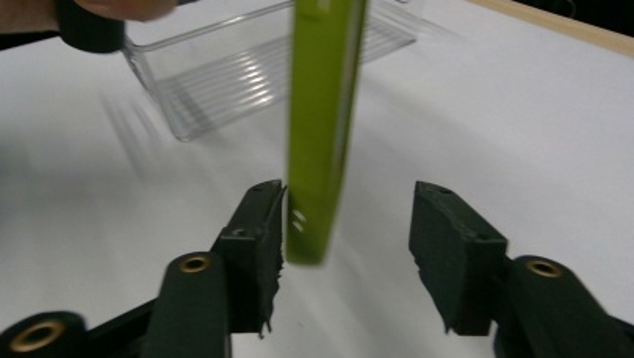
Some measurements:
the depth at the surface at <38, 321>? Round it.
Roughly 2 inches.
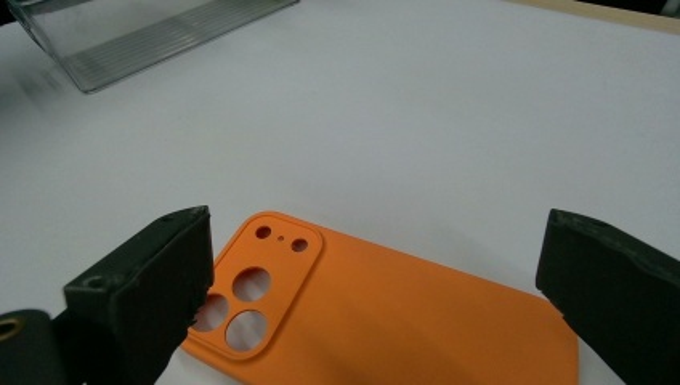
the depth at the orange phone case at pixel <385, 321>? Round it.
Roughly 5 inches.
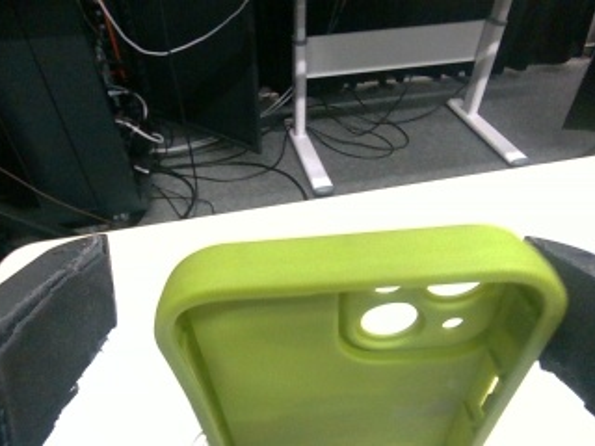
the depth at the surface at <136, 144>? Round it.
Roughly 54 inches.
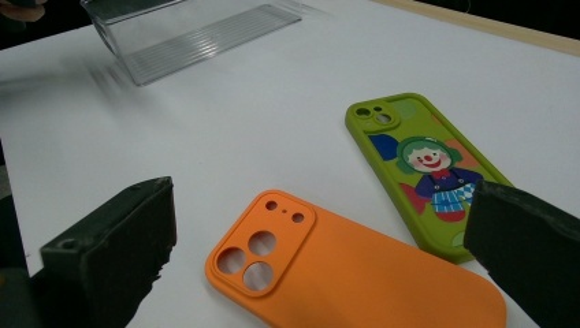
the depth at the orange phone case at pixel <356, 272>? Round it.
Roughly 6 inches.
